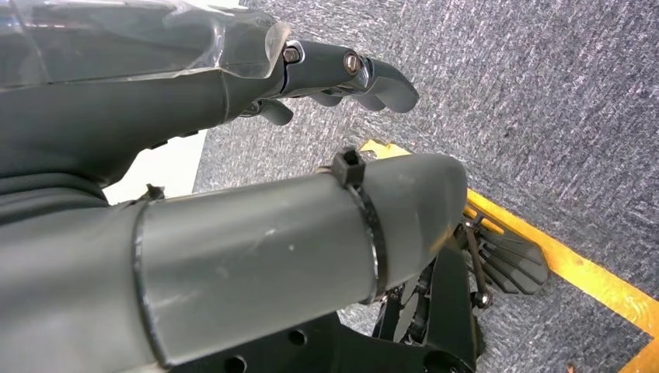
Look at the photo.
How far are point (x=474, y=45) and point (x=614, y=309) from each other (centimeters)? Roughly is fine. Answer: 51 cm
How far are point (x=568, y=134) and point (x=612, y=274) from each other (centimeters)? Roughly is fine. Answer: 23 cm
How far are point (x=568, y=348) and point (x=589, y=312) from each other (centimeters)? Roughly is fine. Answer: 8 cm
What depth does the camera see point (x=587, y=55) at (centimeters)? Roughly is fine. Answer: 52 cm
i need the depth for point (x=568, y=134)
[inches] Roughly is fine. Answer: 21 in
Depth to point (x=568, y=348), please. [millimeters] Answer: 576 mm
